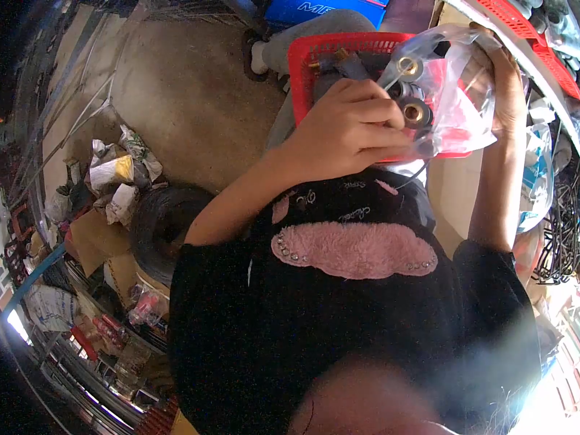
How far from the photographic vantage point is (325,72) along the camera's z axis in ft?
0.926

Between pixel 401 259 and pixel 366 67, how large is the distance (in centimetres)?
27.3

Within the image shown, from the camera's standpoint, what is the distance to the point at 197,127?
3.360 feet

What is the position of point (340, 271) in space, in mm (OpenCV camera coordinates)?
(45, 50, 195)

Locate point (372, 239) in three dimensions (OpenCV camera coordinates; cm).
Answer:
(8.1, 2.2, 20.9)

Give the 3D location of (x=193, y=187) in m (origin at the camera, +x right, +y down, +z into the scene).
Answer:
(-0.517, -0.154, 1.099)

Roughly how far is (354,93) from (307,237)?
145 mm

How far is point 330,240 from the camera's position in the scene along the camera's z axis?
215 millimetres

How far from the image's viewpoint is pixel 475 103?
134mm

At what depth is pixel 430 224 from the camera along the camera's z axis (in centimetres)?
34.9

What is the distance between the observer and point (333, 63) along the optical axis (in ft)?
0.891

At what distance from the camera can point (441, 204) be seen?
0.740 metres

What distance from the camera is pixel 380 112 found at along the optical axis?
0.161 meters

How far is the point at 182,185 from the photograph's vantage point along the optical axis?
1.094 m

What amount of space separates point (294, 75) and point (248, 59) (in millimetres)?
499
